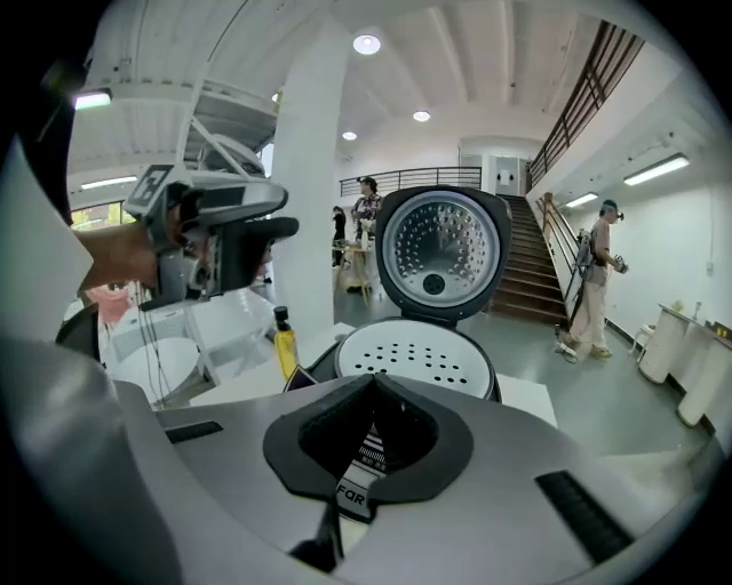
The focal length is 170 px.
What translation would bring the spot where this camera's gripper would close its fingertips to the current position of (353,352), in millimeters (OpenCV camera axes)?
(-28, 53, 180)

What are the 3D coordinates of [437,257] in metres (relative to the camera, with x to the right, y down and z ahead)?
(0.127, -0.068, 0.332)

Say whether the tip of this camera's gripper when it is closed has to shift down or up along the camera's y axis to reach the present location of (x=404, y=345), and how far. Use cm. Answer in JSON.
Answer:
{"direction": "down", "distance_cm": 5.8}

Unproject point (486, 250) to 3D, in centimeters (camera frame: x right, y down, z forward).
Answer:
(20.7, -7.5, 28.1)

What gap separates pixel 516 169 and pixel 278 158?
8.074m

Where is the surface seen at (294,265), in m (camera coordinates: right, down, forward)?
(-0.378, -0.122, 0.771)

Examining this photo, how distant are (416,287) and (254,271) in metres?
0.299

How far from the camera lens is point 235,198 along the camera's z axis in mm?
113

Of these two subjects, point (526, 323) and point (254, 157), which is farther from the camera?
point (526, 323)

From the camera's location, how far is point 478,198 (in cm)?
24.7

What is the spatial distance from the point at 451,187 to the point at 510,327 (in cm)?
218.8

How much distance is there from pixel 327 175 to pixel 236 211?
0.832 metres

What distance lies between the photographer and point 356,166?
638.6cm

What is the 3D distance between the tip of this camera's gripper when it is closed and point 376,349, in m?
0.227

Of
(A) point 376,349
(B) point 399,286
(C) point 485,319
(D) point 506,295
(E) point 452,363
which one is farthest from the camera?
(D) point 506,295

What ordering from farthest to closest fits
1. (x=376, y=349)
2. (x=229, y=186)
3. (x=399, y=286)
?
(x=399, y=286)
(x=376, y=349)
(x=229, y=186)

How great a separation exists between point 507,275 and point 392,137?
6.743 m

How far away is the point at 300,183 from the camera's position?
0.675m

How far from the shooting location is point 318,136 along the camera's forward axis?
0.650m

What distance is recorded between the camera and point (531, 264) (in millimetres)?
2394

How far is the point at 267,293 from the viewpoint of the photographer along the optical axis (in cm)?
255.0

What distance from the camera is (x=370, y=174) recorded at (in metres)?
6.319

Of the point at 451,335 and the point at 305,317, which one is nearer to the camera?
the point at 451,335

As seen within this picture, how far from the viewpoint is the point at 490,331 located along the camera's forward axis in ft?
5.492

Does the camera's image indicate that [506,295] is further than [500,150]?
No

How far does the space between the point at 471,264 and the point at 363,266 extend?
6.494 feet

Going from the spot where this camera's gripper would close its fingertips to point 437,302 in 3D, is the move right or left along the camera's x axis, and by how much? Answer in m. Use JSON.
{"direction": "right", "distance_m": 0.141}
